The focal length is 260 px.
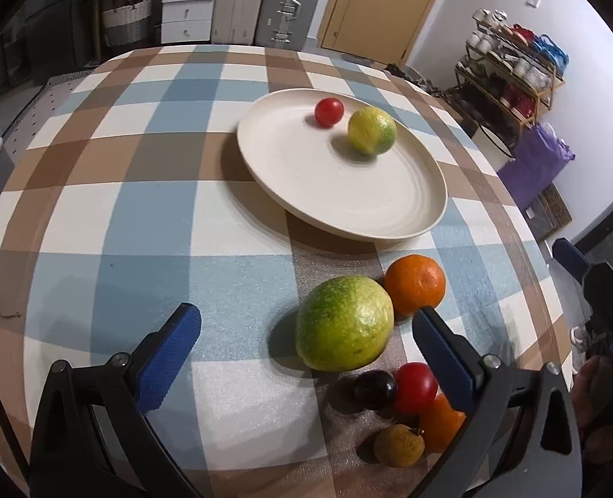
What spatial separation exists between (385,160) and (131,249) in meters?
0.241

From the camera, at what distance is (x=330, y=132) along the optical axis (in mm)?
241

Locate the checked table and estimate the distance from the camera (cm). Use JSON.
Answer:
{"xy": [106, 221], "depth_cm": 13.9}

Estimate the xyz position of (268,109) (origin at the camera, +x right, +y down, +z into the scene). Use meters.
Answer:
(-0.037, -0.134, 0.217)

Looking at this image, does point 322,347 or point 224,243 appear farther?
point 224,243

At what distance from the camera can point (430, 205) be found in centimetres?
21.1

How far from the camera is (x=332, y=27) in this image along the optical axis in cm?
154.2

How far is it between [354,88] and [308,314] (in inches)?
14.61

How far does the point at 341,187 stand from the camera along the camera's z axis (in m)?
0.206

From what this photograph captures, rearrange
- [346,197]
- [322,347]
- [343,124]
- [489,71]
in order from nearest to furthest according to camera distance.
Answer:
[322,347] < [346,197] < [343,124] < [489,71]

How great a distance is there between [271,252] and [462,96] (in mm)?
1821

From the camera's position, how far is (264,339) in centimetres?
13.6

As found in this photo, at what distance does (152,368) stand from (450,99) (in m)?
1.893

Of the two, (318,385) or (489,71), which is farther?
(489,71)

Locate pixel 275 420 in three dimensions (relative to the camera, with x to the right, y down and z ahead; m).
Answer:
(-0.016, 0.093, 0.114)

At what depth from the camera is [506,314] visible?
0.627 feet

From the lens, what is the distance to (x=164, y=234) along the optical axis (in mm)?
149

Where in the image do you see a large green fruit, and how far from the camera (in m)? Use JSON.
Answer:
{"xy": [344, 323], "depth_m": 0.104}

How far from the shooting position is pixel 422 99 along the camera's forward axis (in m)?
0.416
